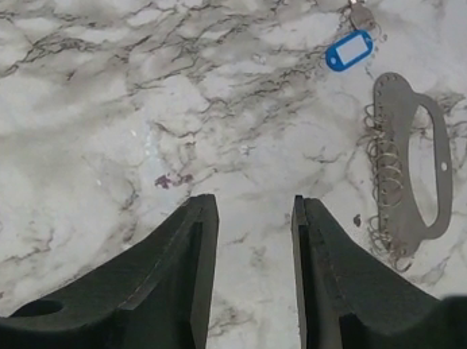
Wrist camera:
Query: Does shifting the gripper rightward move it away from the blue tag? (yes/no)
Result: no
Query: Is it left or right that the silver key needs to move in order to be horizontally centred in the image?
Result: left
